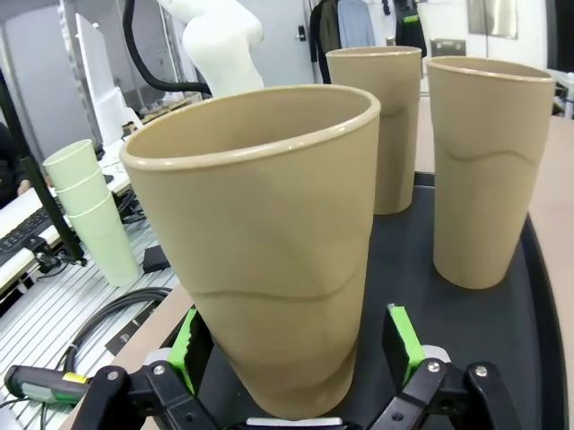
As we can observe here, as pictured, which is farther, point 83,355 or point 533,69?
point 83,355

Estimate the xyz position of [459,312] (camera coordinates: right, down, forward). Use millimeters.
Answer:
(117, 62, 202)

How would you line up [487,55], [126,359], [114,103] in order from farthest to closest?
[487,55], [114,103], [126,359]

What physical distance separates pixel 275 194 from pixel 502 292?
0.222m

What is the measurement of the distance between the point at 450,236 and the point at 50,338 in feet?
1.928

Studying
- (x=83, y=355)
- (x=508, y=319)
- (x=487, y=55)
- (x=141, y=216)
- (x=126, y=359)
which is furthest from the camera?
(x=487, y=55)

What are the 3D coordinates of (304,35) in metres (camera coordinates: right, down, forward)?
(0.135, -2.196, 3.345)

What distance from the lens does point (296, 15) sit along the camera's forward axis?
323.5 centimetres

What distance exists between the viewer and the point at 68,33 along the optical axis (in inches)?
74.93

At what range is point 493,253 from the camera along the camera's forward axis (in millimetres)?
194

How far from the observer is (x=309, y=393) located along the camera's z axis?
131mm

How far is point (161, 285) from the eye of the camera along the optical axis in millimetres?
505

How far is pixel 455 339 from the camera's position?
7.27 inches

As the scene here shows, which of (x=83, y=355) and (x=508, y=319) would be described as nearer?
(x=508, y=319)

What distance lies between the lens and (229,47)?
1.662 feet

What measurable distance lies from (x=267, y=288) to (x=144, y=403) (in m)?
0.058

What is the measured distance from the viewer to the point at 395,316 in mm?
122

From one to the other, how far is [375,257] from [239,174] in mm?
223

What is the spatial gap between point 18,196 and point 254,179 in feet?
4.323

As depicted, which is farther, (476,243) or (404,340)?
(476,243)

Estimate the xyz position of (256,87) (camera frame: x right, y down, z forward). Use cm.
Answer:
(-7.3, -27.3, 60.8)

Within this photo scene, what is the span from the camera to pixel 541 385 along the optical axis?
0.138 meters

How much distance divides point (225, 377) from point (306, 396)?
8.0 cm
